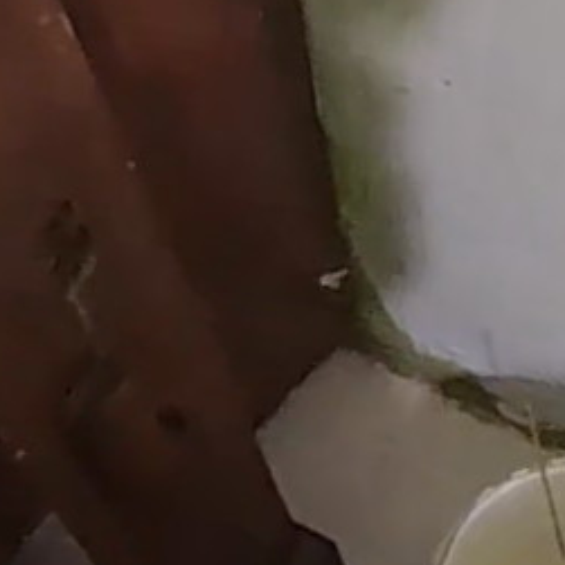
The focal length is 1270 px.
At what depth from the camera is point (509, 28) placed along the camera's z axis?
0.626 meters

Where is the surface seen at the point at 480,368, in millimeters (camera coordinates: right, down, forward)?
(140, 61, 889)

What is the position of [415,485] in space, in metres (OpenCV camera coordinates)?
(0.096, 0.147, 0.914)

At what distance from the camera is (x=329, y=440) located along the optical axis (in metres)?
0.909

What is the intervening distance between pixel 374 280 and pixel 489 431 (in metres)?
0.147

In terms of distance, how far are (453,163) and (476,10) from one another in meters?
0.134

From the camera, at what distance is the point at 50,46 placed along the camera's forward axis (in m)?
0.465

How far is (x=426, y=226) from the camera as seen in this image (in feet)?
2.672

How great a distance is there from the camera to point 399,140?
2.485ft

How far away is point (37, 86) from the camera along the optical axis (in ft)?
1.525

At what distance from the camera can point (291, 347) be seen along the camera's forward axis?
0.868 m

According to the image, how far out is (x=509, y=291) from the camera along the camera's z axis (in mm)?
812

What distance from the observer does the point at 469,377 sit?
91.2cm

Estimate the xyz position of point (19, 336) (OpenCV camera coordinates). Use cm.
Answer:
(-10.0, 2.1, 50.1)
